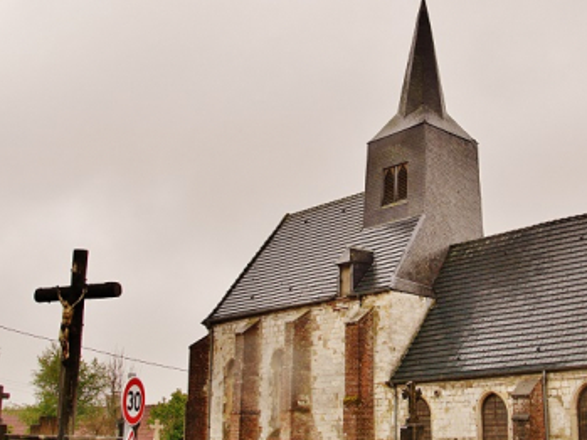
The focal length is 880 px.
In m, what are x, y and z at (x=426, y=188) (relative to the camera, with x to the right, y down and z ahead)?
(4.97, -1.15, 32.48)

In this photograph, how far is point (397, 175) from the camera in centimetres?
3381

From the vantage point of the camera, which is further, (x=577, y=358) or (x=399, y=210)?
(x=399, y=210)

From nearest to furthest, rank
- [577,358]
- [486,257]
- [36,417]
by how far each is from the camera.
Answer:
[577,358], [486,257], [36,417]

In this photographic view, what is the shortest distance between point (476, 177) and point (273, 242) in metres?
10.4

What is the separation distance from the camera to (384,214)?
111 ft

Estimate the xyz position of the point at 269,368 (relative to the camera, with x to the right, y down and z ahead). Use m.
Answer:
(-0.84, 5.68, 34.29)

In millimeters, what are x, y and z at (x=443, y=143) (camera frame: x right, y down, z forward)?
(5776, -2941, 33358)

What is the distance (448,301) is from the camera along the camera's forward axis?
3012 centimetres

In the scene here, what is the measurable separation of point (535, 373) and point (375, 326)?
6.75 m

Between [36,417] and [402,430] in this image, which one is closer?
[402,430]

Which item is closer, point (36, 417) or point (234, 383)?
point (234, 383)

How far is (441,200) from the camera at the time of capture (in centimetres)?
3291

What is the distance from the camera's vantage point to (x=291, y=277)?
117ft

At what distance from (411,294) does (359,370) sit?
3.28 meters

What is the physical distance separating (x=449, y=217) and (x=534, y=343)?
8.81 metres

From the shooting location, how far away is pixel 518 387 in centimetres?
2405

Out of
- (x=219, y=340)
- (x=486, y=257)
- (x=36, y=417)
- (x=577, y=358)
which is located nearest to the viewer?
(x=577, y=358)

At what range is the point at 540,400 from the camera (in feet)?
77.3

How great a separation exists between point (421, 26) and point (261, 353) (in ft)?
49.9

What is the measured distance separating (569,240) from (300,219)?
1509cm

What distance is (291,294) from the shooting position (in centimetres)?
3457

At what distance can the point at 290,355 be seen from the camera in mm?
32407
